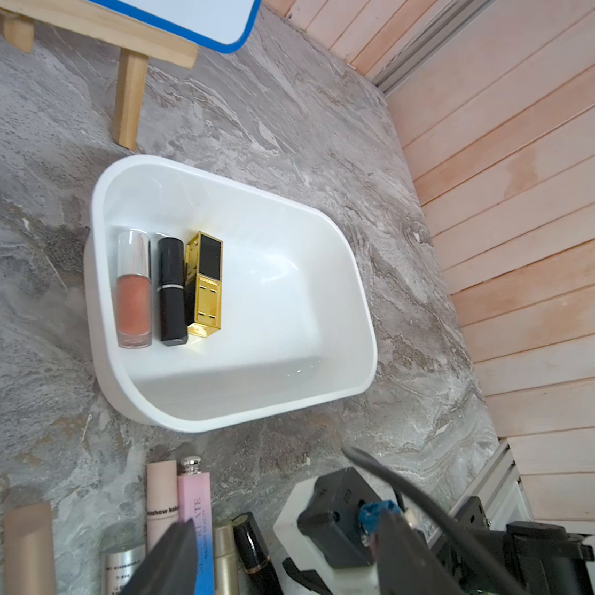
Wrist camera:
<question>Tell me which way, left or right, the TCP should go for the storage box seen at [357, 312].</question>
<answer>right</answer>
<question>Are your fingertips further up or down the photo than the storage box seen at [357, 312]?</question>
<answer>down</answer>
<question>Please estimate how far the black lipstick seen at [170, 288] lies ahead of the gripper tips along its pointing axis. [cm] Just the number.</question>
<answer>17.8</answer>
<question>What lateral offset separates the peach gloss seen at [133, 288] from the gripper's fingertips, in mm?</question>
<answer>100 left</answer>
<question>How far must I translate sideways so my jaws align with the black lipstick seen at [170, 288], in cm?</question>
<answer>8.2 left</answer>
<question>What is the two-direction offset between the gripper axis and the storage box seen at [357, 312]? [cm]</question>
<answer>6.9 right, 5.6 down</answer>
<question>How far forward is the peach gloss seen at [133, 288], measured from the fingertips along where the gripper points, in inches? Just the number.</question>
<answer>6.3</answer>
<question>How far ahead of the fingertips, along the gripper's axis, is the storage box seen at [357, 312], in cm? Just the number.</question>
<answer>25.3</answer>
